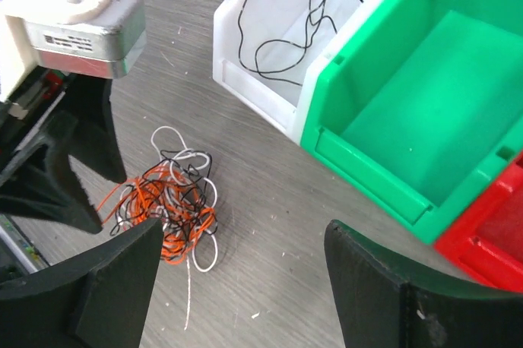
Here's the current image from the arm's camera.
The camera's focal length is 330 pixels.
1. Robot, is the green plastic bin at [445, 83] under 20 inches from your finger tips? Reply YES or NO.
YES
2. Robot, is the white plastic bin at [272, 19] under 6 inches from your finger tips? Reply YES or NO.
NO
